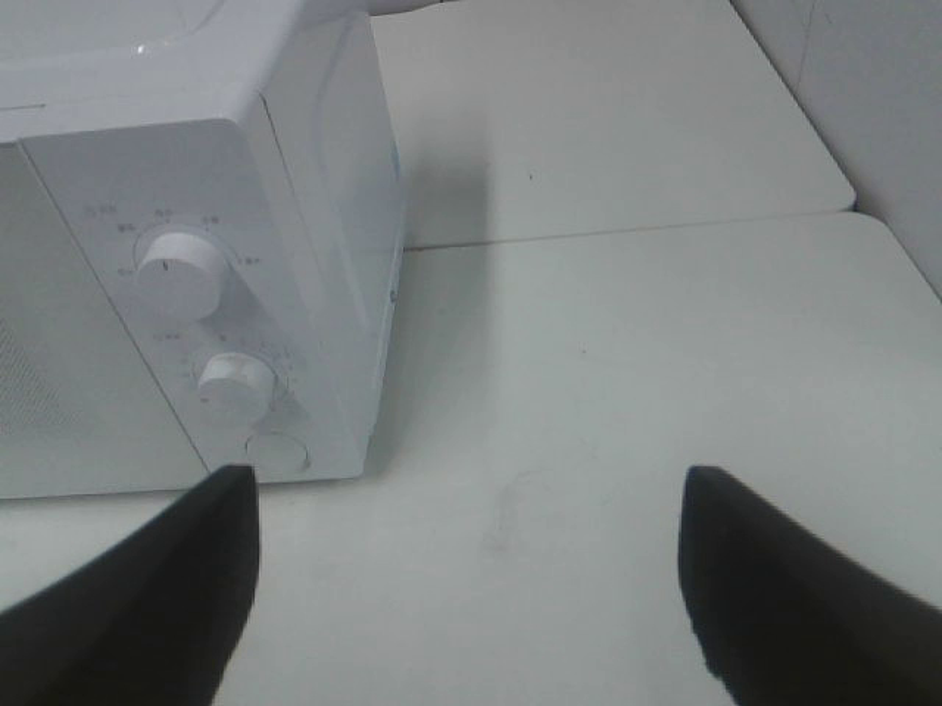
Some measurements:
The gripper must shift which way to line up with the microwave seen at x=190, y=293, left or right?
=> left
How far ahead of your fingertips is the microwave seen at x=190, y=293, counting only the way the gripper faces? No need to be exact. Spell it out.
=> twenty-one centimetres
